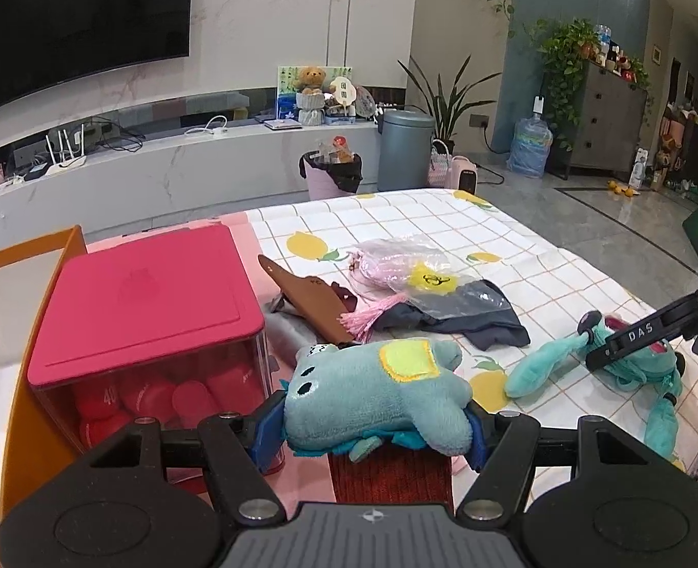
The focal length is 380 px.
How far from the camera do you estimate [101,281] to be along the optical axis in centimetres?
17.6

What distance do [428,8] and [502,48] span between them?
0.62 m

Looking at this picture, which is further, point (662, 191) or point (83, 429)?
point (662, 191)

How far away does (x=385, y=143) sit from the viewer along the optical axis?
5.442ft

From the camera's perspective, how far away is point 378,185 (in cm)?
180.2

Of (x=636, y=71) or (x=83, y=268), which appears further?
(x=636, y=71)

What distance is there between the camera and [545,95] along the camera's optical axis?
87.29 inches

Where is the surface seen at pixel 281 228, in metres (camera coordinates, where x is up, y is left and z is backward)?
(0.071, 0.086, -0.479)

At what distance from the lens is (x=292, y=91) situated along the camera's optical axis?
5.450 feet

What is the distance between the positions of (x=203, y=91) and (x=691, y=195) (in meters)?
4.90

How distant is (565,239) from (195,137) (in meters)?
1.69

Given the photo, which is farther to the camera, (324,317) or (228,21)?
(228,21)

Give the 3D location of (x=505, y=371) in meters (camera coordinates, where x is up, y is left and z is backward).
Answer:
(-0.072, -0.129, -0.294)

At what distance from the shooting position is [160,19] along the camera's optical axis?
1.16 m

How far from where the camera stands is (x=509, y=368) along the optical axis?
0.30 meters

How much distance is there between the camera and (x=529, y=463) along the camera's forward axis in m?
0.07

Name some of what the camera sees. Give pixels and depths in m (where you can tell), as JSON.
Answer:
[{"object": "light blue plush animal", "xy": [370, 390], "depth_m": 0.117}, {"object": "teal plush doll", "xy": [539, 369], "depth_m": 0.261}, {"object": "red lid", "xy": [140, 292], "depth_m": 0.170}, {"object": "orange box wall", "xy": [27, 374]}]

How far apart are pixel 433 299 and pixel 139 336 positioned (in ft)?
0.83
